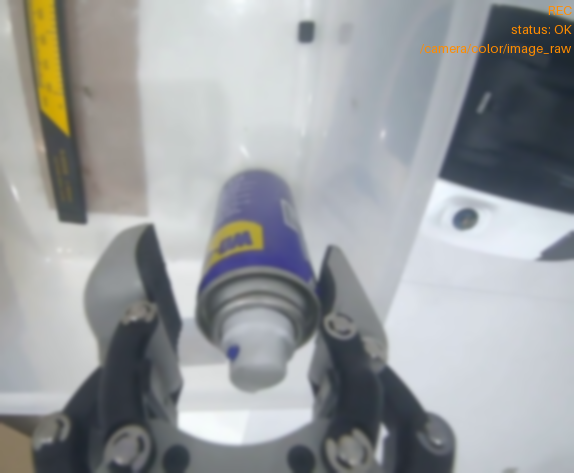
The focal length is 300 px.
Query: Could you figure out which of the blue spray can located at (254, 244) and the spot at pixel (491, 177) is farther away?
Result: the spot at pixel (491, 177)
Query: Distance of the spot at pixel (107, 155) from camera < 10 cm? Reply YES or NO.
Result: NO
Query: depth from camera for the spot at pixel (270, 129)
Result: roughly 16.2 cm
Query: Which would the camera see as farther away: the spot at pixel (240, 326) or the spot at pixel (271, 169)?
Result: the spot at pixel (271, 169)
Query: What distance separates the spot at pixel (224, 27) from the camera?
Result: roughly 13.6 cm
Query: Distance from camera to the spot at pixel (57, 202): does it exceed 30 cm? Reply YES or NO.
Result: NO
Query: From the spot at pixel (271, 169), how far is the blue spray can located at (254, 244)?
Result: roughly 7.7 cm
